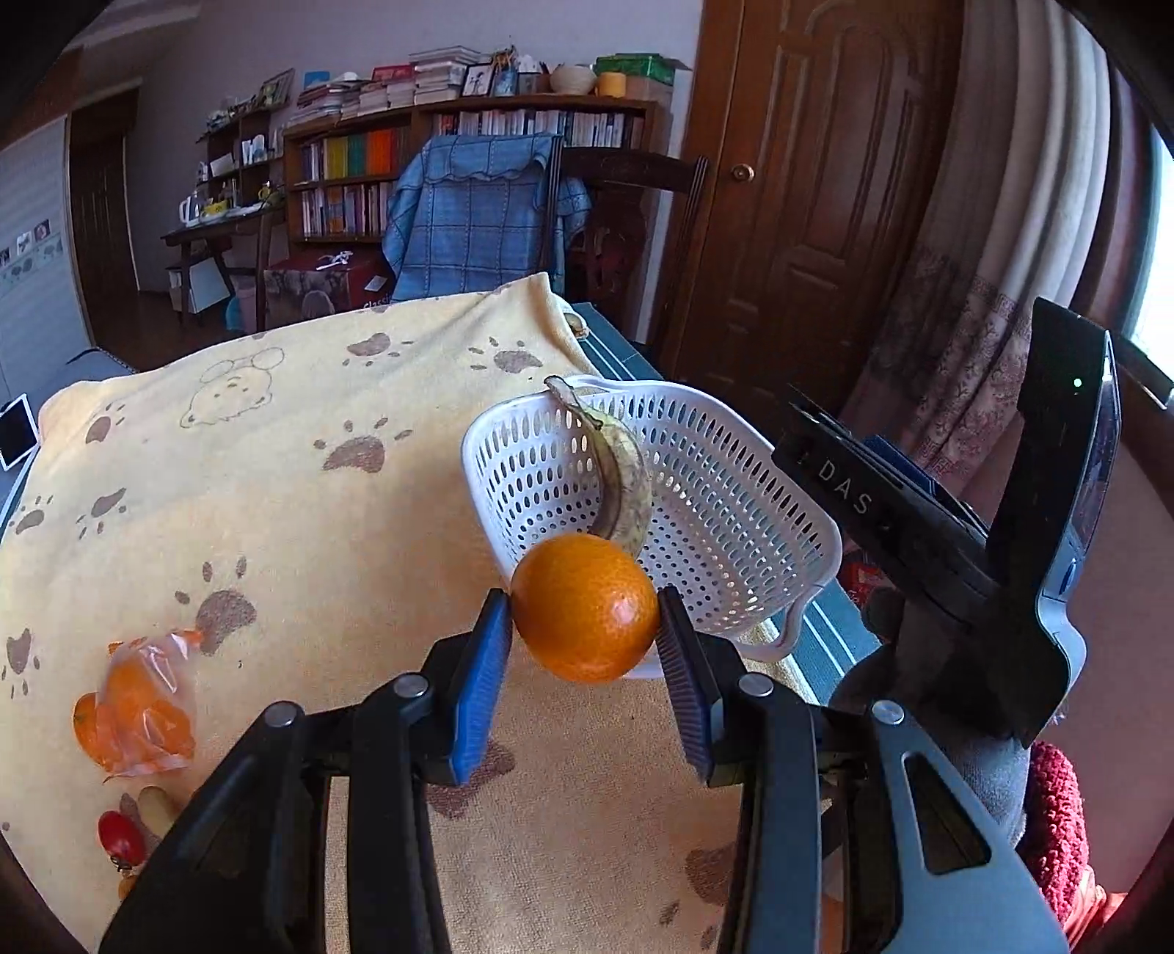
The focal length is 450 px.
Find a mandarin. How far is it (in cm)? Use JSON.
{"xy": [585, 610], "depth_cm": 10.4}
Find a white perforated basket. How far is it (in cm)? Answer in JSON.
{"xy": [743, 544], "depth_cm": 25.8}
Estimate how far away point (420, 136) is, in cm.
113.6
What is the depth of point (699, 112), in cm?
102.7
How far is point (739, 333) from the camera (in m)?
1.455
